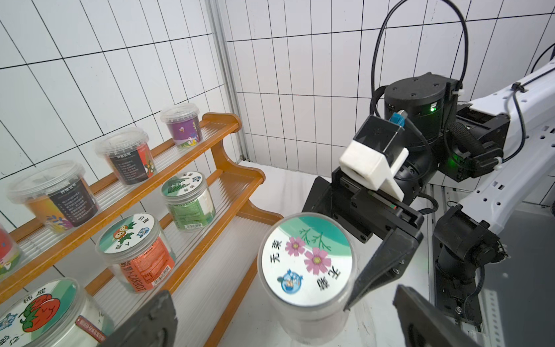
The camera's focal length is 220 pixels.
Find out if the spot at (332, 283) is farther than 210 mm from the camera -> No.
Please verify whether the lens is less than 500 mm from the spot at (95, 340). -> Yes.
Which one is less deep in the scene, the spot at (41, 322) or the spot at (148, 255)? Tell me briefly. -> The spot at (41, 322) is closer.
Between the spot at (332, 283) and the spot at (531, 113), how far is it, in mm? Tell me briefly. -> Just about 329 mm.
Say whether the spot at (119, 75) is located less than 800 mm from the camera that shot this. -> Yes.
need distance the spot at (95, 340) to the spot at (58, 83)
In mm, please. Tell me briefly. -> My estimate is 454 mm.
How far into the scene is the spot at (58, 83), counting from the camera, in mm? Tell me briefly. -> 454 mm.
How much distance lies between the spot at (119, 75) and the spot at (148, 255), point to point, in mm? Tell me briefly. -> ~453 mm
